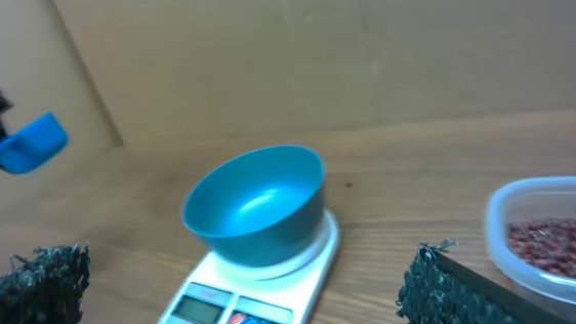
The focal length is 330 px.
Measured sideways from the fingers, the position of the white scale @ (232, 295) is 2.2 centimeters left.
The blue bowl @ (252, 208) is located 34.8 centimeters from the end effector's fingertips.
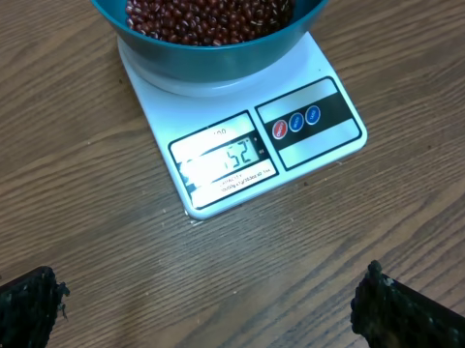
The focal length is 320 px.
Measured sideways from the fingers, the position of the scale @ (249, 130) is 2.8 centimeters right.
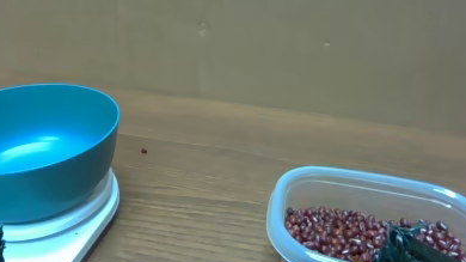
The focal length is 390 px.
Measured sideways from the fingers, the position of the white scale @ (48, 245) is 11.8 centimeters left.
